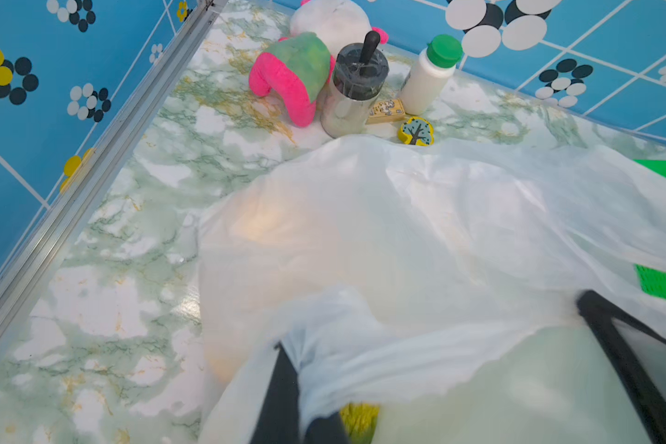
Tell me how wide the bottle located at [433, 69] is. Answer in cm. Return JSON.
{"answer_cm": 5}
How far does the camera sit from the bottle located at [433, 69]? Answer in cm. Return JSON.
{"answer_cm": 40}
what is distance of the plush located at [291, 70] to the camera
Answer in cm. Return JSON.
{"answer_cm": 39}
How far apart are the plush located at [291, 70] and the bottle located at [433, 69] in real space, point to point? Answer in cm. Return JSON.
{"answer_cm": 18}
